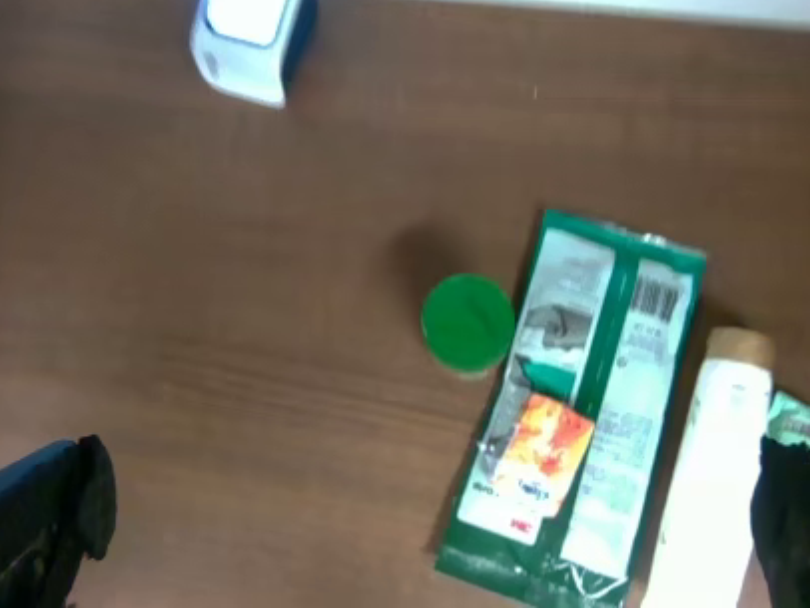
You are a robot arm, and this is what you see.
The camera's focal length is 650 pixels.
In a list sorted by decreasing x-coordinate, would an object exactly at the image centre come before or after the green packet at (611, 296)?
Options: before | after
after
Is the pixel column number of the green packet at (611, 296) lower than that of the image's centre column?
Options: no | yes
no
